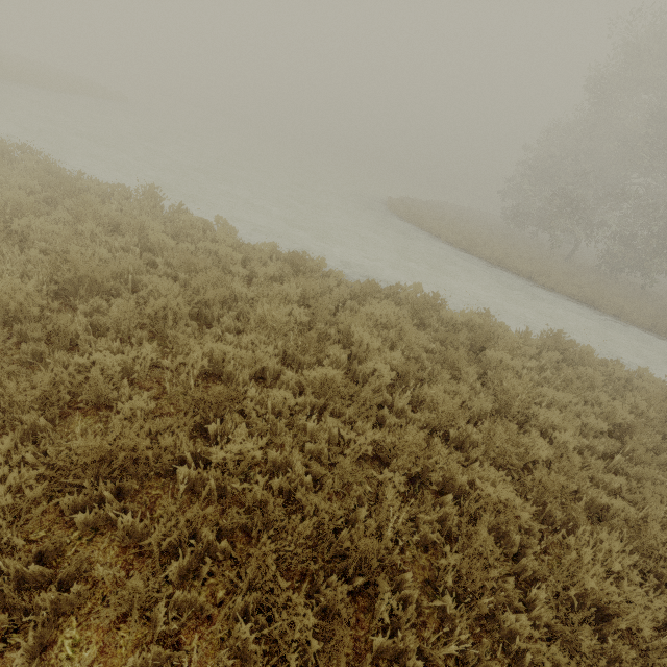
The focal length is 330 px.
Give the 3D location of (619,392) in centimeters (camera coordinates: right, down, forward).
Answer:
(706, 145, 823)

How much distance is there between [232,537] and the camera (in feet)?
10.4

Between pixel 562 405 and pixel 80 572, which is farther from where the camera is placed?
pixel 562 405

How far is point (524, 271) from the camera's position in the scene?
1831 centimetres

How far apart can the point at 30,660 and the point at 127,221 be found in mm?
7765

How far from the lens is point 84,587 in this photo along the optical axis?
240 cm

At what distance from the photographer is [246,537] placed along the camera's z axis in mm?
3193

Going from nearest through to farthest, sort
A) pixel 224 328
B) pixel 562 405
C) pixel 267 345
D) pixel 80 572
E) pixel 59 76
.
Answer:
pixel 80 572 → pixel 267 345 → pixel 224 328 → pixel 562 405 → pixel 59 76

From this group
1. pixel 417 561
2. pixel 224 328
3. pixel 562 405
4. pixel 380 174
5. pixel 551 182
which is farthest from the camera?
pixel 380 174

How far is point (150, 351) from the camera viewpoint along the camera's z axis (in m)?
4.34

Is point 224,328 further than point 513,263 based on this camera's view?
No

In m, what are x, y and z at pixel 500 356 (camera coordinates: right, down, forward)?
(3.59, 0.50, 7.16)

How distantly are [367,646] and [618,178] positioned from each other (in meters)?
33.4

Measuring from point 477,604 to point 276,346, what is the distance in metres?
4.08

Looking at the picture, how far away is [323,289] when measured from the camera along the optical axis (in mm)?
8141

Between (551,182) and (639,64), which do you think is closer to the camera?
(639,64)

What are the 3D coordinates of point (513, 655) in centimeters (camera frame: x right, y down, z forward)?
(162, 290, 301)

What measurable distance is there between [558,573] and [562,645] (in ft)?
2.12

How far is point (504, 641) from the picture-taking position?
3.09 meters

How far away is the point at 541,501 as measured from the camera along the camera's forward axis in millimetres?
4527

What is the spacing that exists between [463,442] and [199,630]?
401 centimetres
